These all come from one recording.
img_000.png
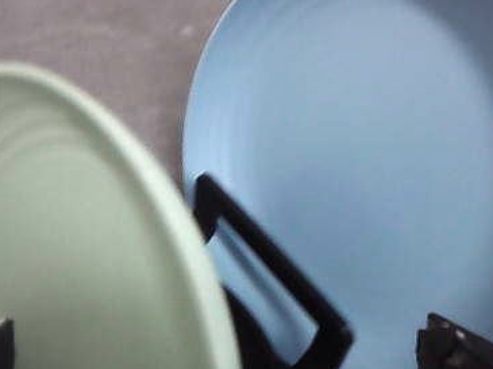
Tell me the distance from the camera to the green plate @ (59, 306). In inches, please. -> 8.5
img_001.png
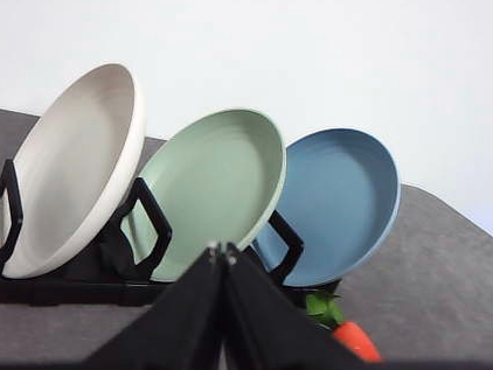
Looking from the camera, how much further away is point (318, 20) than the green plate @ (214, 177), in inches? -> 13.5
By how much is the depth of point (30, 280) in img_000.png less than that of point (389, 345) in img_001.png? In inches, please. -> 14.6
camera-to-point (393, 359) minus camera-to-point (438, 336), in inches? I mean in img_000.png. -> 6.2
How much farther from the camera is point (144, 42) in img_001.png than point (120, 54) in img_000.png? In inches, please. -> 12.4
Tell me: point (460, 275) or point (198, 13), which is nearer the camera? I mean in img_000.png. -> point (460, 275)
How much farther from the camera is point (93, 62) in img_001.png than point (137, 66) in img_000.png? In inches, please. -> 12.0
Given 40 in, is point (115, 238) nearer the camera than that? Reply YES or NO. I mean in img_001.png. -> YES.
